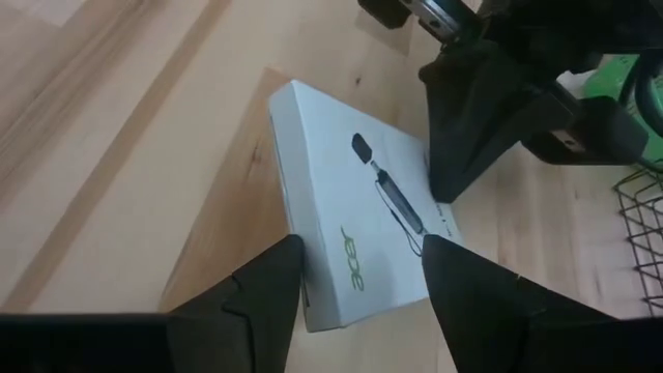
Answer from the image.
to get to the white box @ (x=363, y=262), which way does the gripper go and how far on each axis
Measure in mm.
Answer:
I'd say 0 mm left, 8 mm down and 2 mm forward.
